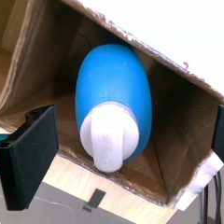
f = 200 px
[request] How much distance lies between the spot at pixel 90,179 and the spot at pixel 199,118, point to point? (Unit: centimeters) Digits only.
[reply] 25.8
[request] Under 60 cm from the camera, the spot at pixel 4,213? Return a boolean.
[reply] false
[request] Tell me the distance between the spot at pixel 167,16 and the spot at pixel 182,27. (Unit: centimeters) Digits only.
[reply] 2.5
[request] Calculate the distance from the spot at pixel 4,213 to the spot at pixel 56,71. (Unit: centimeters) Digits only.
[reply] 135.5
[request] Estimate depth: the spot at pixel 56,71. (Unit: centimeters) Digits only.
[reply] 26.1
